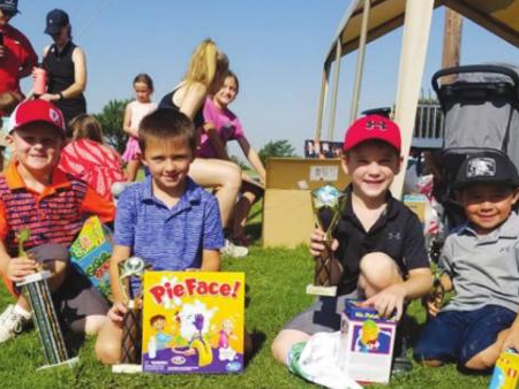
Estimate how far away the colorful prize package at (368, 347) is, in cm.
228.9
